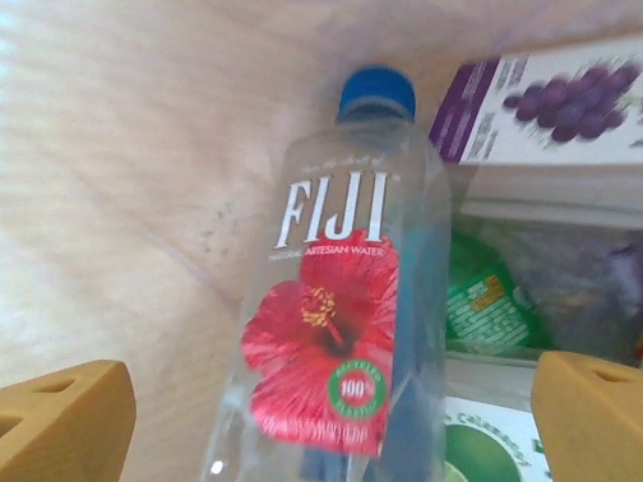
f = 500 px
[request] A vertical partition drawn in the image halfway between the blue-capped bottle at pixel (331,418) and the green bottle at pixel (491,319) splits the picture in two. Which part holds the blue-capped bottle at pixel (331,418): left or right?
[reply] left
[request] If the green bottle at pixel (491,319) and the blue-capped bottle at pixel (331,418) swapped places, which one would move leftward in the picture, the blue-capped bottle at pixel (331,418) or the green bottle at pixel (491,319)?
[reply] the green bottle
